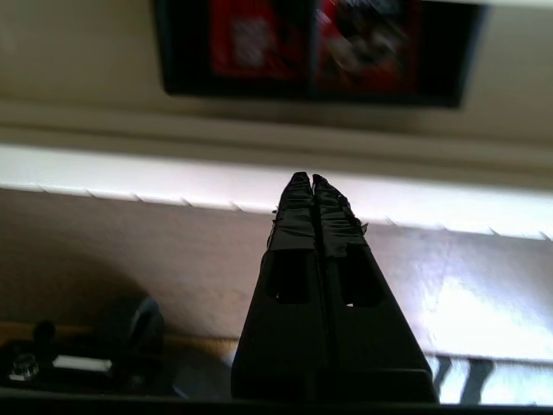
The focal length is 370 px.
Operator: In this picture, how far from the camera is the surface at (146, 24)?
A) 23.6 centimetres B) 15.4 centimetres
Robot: A
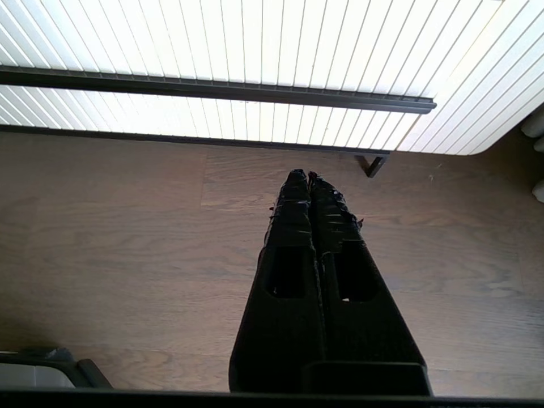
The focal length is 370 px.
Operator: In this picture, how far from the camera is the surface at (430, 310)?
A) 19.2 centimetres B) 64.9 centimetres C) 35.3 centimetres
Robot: B
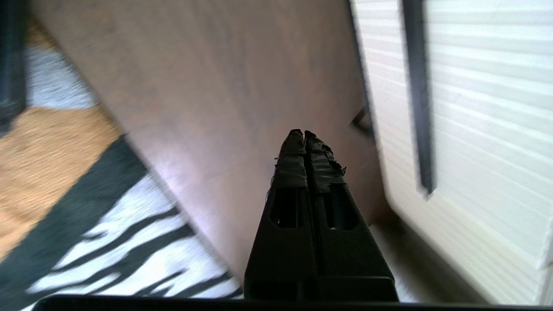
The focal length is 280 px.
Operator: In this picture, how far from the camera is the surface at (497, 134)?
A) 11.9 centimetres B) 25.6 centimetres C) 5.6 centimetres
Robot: B
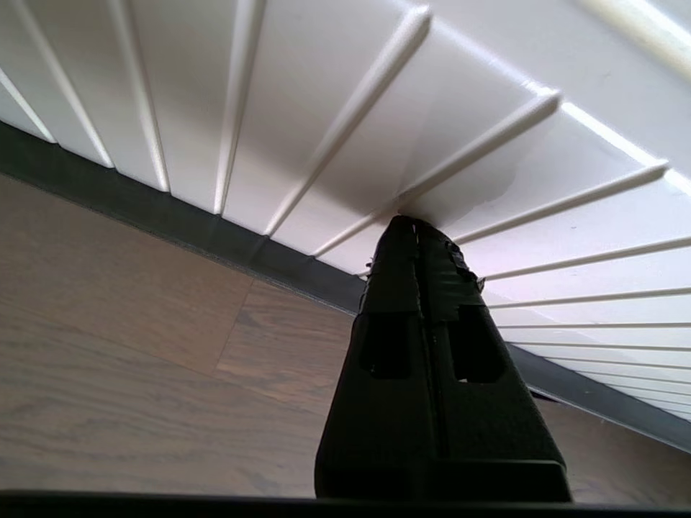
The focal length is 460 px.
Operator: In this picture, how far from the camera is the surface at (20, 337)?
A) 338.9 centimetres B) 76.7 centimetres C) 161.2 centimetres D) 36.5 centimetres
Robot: D
